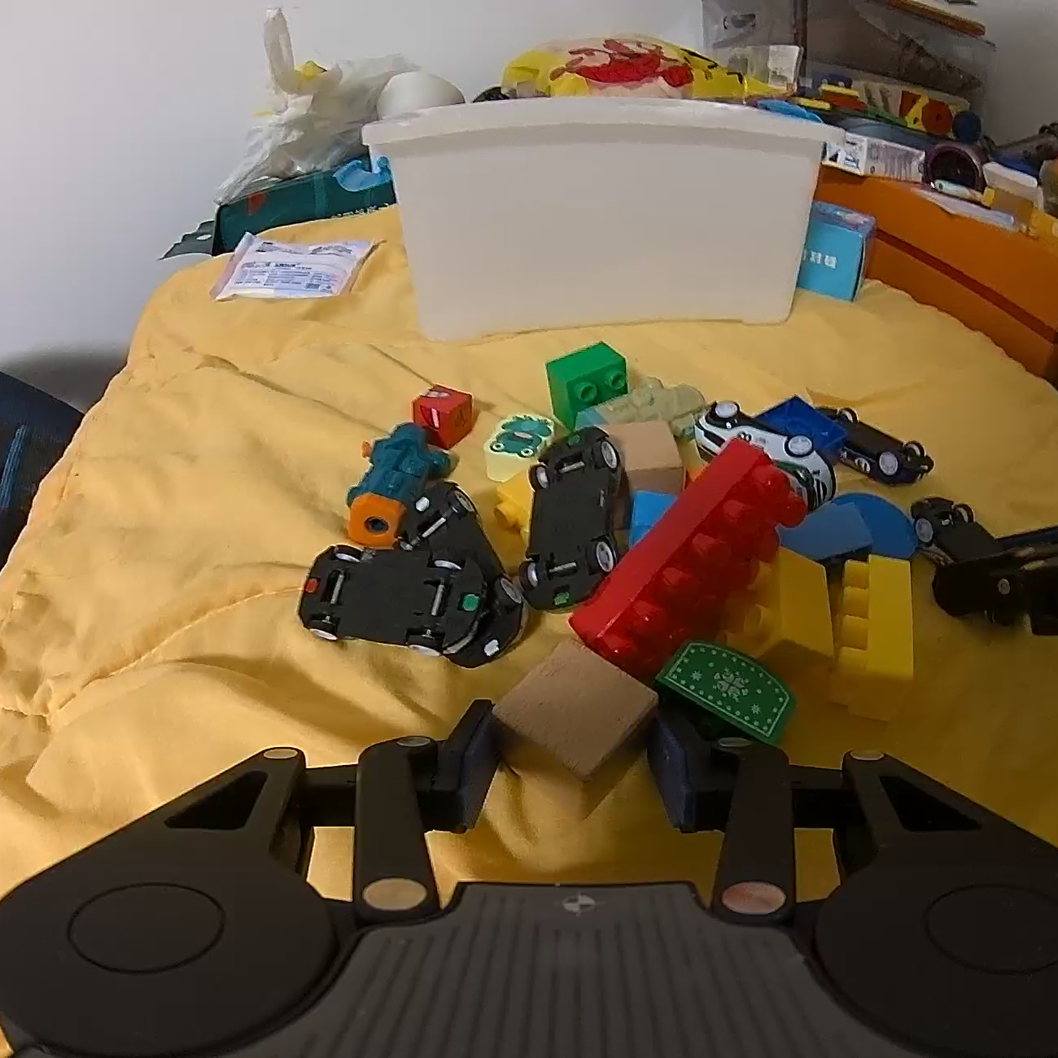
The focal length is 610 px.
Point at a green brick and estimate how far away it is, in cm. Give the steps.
Position in the image: (586, 383)
Edges: (551, 402), (621, 355)
Size in the image = sqrt((621 - 551)**2 + (402 - 355)**2) = 84 px
True size ~ 3.8 cm
Depth = focal length * true size / size in the image = 610 * 3.8 / 84 = 27.6 cm
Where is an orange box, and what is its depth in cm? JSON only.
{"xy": [981, 269], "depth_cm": 33.5}
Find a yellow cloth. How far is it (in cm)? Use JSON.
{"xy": [191, 505], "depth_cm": 23.3}
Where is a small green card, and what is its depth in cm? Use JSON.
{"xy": [728, 680], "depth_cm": 15.2}
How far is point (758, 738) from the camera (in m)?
0.14
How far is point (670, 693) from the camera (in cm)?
15.4
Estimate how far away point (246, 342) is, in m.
0.33
